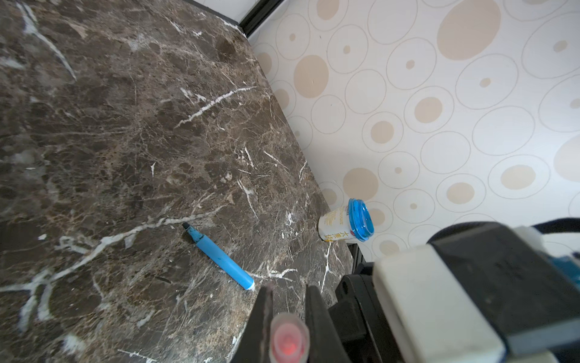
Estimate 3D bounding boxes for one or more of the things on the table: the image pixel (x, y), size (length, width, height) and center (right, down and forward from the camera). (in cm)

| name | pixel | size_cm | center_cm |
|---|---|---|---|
| blue marker | [202, 241] | [11.7, 1.1, 1.5] | [-8.9, 9.2, 25.4] |

